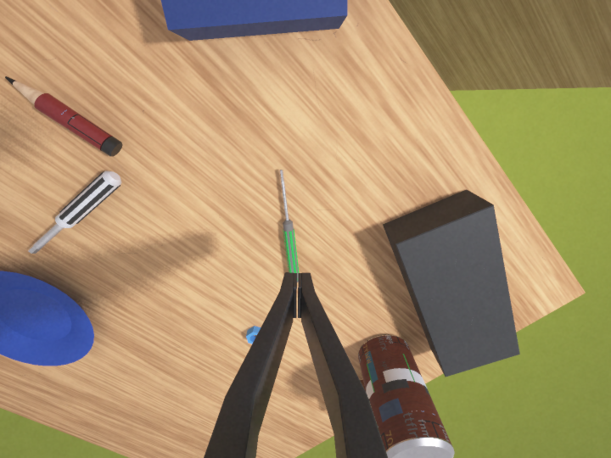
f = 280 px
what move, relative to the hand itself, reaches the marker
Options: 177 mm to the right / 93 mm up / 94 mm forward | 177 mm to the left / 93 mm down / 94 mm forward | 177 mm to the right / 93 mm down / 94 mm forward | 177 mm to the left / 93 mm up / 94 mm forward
177 mm to the left / 93 mm up / 94 mm forward
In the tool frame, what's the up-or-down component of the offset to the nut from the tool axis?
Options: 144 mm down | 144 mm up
144 mm down
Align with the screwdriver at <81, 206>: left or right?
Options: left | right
left
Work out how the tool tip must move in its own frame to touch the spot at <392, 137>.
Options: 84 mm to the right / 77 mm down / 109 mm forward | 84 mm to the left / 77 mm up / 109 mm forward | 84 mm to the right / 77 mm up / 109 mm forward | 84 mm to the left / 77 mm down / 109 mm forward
84 mm to the right / 77 mm up / 109 mm forward
